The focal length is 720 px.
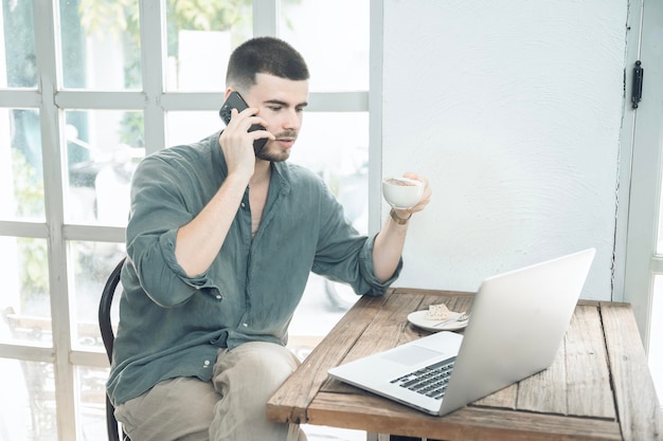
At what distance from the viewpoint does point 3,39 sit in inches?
90.2

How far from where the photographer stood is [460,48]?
6.10ft

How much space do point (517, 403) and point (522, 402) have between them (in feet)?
0.03

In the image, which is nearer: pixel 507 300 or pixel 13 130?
pixel 507 300

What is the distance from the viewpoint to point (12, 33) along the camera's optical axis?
2.28m

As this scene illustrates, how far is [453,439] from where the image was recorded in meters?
1.06

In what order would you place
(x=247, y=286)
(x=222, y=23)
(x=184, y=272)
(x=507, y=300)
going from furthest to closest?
(x=222, y=23) > (x=247, y=286) > (x=184, y=272) > (x=507, y=300)

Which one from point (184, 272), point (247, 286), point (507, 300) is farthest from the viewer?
point (247, 286)

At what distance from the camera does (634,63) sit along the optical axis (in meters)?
1.77

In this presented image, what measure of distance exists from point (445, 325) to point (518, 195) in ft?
1.67

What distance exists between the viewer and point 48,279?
2.36 metres

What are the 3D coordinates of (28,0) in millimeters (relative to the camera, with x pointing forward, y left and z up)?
(2250, 945, 686)

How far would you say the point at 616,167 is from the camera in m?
1.81

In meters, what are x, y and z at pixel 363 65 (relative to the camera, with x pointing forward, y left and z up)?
(2.03, -0.09, 0.44)

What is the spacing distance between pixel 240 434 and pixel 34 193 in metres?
1.41

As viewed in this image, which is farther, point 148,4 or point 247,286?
point 148,4

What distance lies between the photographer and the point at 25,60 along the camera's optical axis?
89.3 inches

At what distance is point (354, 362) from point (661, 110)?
3.50 ft

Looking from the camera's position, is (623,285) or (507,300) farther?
(623,285)

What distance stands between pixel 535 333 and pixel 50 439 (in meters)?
1.92

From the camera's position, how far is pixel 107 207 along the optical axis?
7.50 ft

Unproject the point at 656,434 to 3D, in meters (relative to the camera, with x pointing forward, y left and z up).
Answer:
(1.03, -0.46, -0.30)

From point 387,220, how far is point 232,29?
2.50ft
